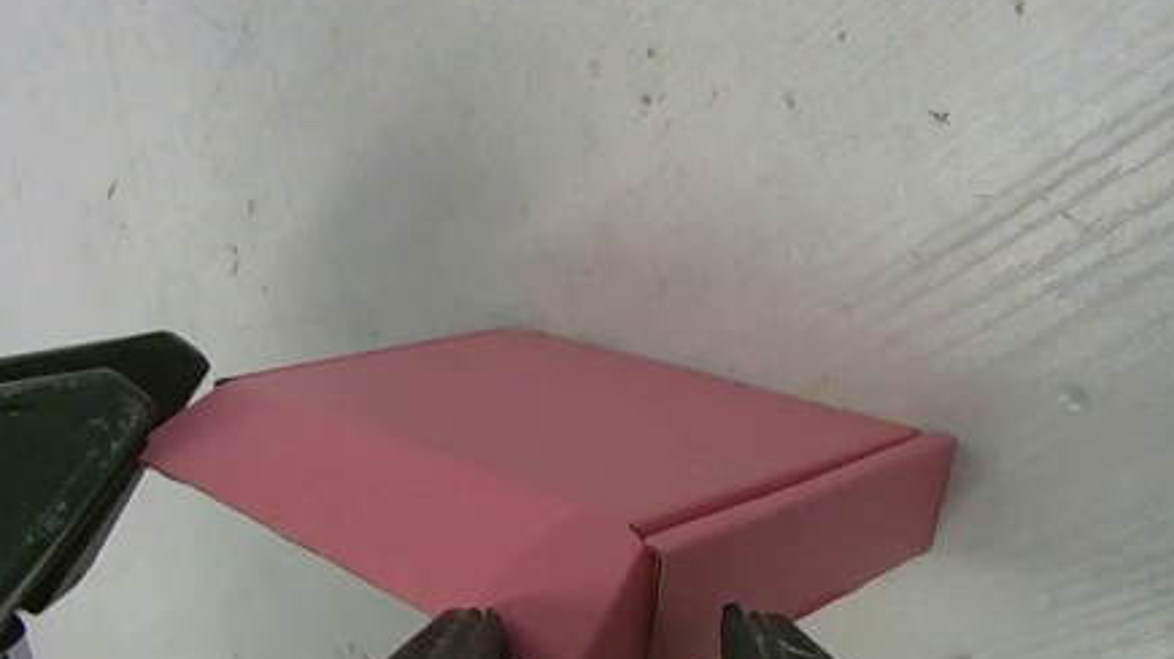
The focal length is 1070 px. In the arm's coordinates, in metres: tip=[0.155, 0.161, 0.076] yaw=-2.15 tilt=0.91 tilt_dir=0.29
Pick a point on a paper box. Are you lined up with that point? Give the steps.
Paper box: at (592, 492)
Spot straight below the gripper: (599, 589)
Error right in the picture ~ -0.007 m
Error up in the picture ~ 0.011 m
Picture right, in the arm's axes = (cos(yaw), sin(yaw)) = (cos(-2.15), sin(-2.15)) = (-0.547, -0.837)
Picture up, in the arm's axes = (-sin(yaw), cos(yaw)) = (0.837, -0.547)
Move = error right * picture right + error up * picture up = -0.007 * (-0.547, -0.837) + 0.011 * (0.837, -0.547) = (0.013, 0.000) m
New position = tip + move = (0.155, 0.161) + (0.013, 0.000) = (0.168, 0.161) m
Distance to move = sqrt(0.013**2 + 0.000**2) = 0.013 m
Lined up (within 0.02 m)? 0.013 < 0.02, so yes
